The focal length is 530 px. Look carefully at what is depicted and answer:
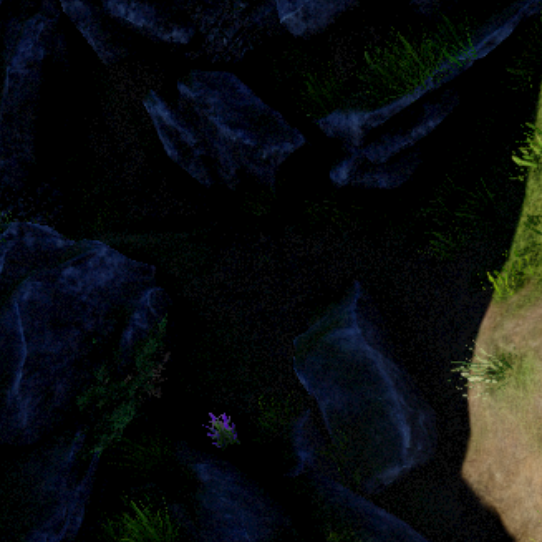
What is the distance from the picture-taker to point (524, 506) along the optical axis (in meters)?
5.96

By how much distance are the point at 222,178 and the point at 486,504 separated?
8924mm

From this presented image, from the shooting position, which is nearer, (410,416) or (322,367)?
(410,416)

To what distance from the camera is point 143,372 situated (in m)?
7.55

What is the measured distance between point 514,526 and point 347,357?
2.81m

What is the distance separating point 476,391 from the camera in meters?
6.85

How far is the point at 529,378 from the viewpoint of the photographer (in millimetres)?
6022

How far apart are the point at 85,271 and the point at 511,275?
6.70 meters

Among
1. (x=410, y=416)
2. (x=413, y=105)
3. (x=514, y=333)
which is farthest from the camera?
(x=413, y=105)

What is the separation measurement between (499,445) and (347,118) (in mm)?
5442

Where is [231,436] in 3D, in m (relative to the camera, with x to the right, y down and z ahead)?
(-0.59, 2.45, 7.46)

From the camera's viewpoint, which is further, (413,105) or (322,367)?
(413,105)

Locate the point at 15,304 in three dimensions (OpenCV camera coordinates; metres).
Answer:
(-4.13, 0.55, 8.09)

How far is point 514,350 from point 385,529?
2499 mm

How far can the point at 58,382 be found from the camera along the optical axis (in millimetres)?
7834

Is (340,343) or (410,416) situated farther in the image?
(340,343)

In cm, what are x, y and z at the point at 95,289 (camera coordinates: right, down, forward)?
(-318, 37, 924)

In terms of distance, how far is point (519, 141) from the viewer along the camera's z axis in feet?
26.6

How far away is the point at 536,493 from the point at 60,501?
5725 mm

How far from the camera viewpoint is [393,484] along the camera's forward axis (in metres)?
6.83

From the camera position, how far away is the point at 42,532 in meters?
5.98

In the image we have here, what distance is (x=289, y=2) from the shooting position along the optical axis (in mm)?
10170

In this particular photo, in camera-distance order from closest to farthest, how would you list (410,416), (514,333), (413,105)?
(514,333) < (410,416) < (413,105)
